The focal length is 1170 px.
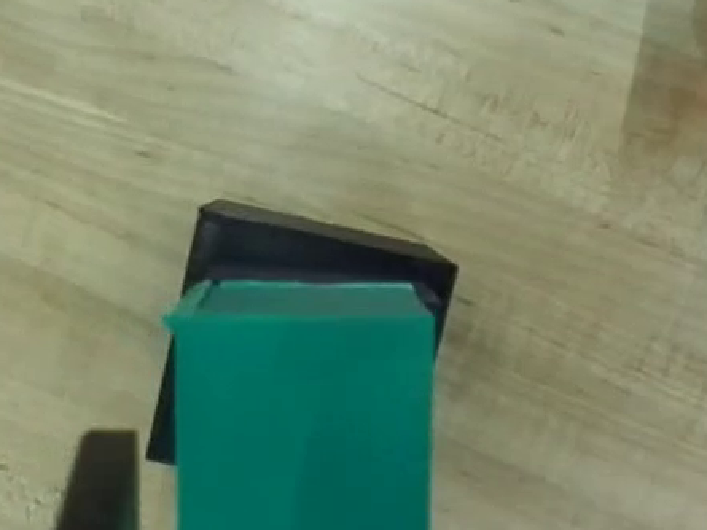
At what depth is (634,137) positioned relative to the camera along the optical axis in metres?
0.36

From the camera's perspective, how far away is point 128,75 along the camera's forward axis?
0.36 metres

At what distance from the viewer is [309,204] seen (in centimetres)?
36.2

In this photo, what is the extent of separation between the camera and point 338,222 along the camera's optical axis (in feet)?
1.19

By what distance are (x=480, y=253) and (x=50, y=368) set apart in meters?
0.14

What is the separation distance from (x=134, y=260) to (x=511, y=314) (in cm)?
11.8

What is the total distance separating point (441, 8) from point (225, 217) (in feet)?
0.35

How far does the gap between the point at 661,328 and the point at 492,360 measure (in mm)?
52

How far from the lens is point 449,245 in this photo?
1.192 feet

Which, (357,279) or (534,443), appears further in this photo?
(534,443)

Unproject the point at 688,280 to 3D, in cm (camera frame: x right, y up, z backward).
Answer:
(10.1, -0.5, -36.5)

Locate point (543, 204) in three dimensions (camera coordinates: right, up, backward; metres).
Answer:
(0.057, 0.018, -0.362)

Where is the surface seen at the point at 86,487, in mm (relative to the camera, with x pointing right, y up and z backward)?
(-31, -26, -133)

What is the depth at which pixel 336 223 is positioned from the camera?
36.2cm

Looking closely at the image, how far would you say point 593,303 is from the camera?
0.36 meters

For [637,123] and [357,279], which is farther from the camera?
[637,123]

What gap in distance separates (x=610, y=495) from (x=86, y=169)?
19.3 cm

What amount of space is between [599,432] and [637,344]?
0.03m

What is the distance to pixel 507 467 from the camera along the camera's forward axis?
370 millimetres

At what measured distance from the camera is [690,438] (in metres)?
0.37
